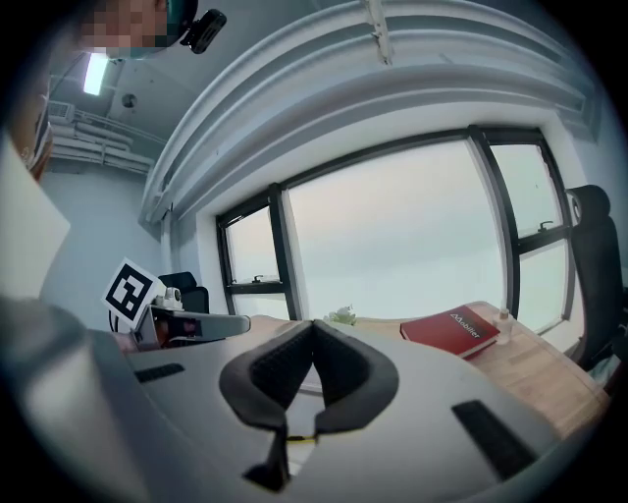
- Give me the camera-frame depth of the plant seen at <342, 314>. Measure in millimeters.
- Its depth is about 613 mm.
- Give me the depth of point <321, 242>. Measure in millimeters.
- Its depth is about 1110 mm.
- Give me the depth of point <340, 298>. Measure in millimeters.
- Its depth is about 1057 mm.
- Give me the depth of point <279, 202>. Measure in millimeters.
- Its depth is about 1161 mm.
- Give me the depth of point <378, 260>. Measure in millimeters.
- Its depth is about 945 mm.
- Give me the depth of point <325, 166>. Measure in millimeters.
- Its depth is about 1021 mm.
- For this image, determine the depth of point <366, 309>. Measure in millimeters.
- 982 mm, roughly.
